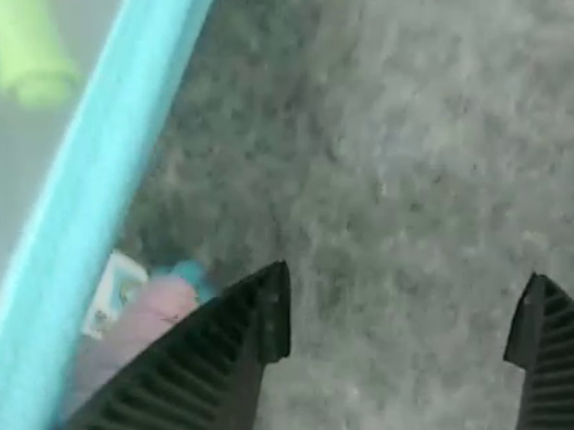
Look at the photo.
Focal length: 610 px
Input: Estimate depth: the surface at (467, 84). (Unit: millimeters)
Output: 150 millimeters
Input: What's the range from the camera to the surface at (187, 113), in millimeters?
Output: 151 millimeters
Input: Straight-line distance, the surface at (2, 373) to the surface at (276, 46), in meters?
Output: 0.091 meters
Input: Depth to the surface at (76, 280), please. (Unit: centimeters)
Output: 11.4 centimeters
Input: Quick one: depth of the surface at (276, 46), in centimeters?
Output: 15.0 centimeters
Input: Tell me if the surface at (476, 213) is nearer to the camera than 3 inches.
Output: no
